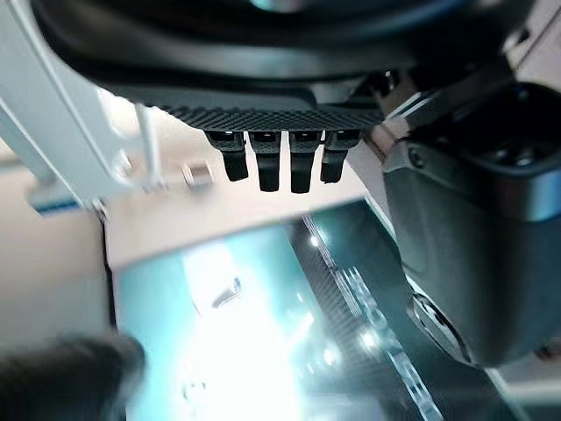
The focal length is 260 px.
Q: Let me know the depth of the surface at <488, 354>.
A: 104 mm.
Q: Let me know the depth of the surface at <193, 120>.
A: 77 mm.
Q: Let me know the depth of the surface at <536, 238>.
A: 53 mm.
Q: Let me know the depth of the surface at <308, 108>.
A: 68 mm.
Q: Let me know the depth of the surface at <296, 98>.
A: 62 mm.
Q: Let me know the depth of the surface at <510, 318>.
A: 77 mm.
